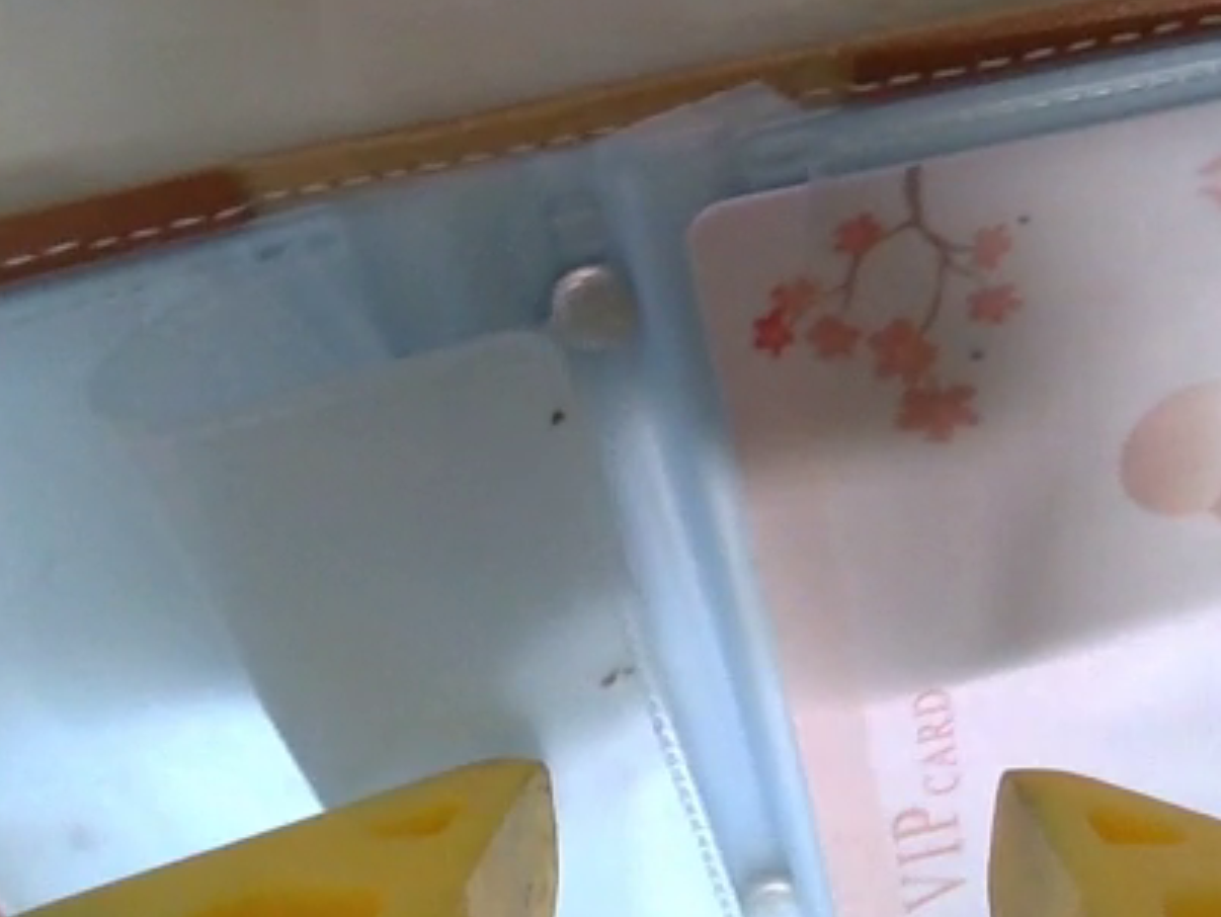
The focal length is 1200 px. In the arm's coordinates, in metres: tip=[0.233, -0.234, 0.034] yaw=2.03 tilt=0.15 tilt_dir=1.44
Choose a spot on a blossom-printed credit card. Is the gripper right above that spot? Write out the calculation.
Blossom-printed credit card: at (1082, 414)
Where the gripper would land: (754, 692)
Error right in the picture ≈ 0.026 m
Error up in the picture ≈ 0.027 m
Picture right, in the arm's axes = (cos(yaw), sin(yaw)) = (cos(2.03), sin(2.03)) = (-0.443, 0.896)
Picture up, in the arm's axes = (-sin(yaw), cos(yaw)) = (-0.896, -0.443)
Move = error right × picture right + error up × picture up = 0.026 × (-0.443, 0.896) + 0.027 × (-0.896, -0.443) = (-0.036, 0.011) m
Target = tip + move = (0.233, -0.234) + (-0.036, 0.011) = (0.197, -0.223) m
Distance to move = √((-0.036)² + 0.011²) = 0.038 m
Lined up (within 0.02 m)? 0.038 ≥ 0.02, so no
